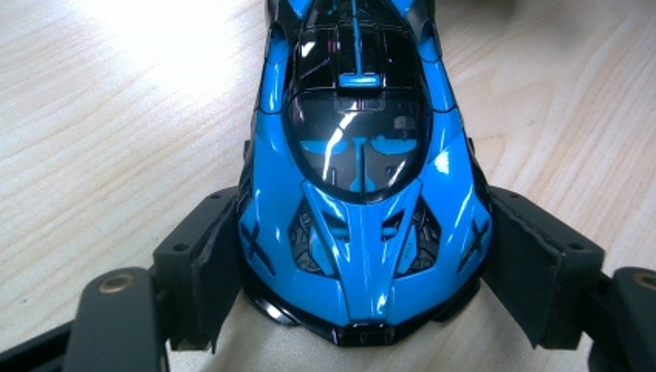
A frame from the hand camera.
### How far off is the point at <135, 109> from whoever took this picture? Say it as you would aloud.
one hundred thirty-five millimetres

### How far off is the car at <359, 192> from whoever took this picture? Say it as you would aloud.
seventy-seven millimetres

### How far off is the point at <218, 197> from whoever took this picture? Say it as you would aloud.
eighty-six millimetres

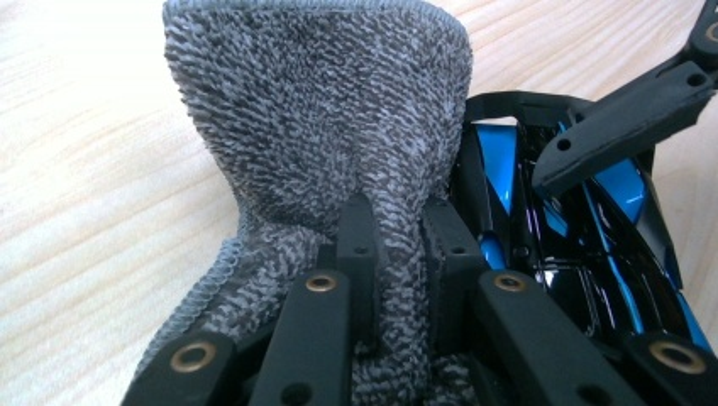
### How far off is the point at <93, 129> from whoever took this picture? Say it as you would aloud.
one hundred thirty-four millimetres

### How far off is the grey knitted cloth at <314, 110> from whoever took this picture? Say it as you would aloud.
eighty-five millimetres

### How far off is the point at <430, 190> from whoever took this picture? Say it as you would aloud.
ninety-three millimetres

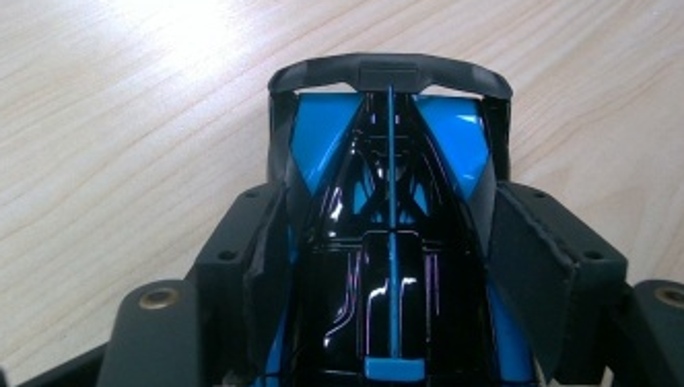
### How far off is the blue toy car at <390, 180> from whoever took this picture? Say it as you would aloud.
ninety-eight millimetres

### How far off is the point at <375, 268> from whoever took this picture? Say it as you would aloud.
eighty-eight millimetres

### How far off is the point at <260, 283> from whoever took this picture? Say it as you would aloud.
seventy-three millimetres

